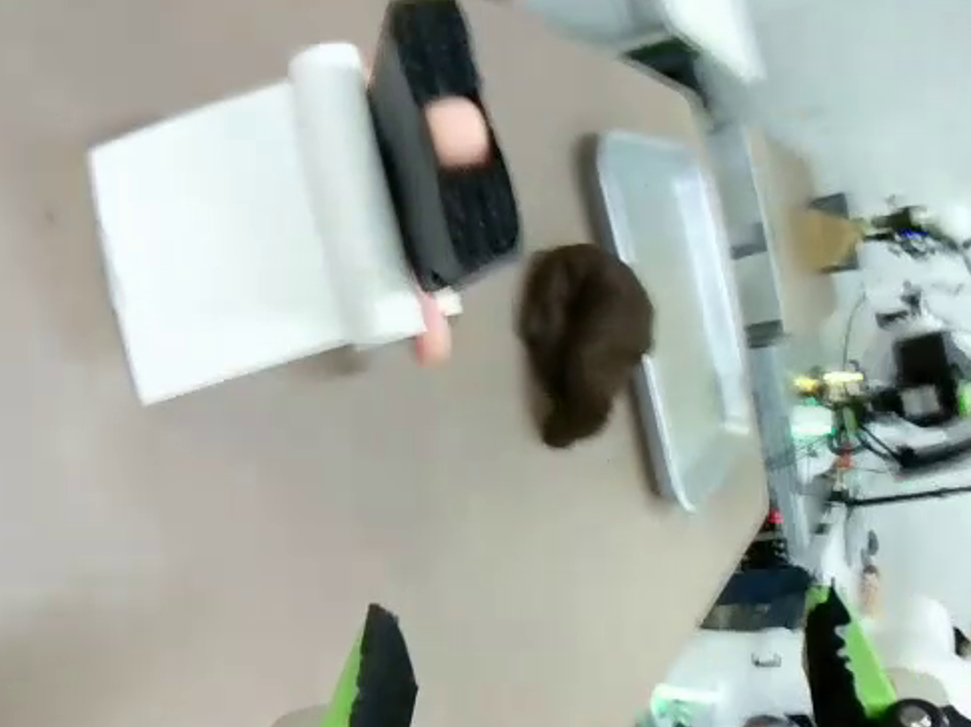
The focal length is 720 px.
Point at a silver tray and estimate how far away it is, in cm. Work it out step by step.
Location: (666, 230)
Opposite edges: (646, 136), (715, 489)
Size in the image = sqrt((715 - 646)^2 + (489 - 136)^2) = 360 px
Actual size: about 36.6 cm
Distance = focal length * actual size / size in the image = 720 * 36.6 / 360 = 73.2 cm
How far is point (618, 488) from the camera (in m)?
0.58
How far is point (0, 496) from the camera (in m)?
0.19
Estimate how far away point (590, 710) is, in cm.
50.8
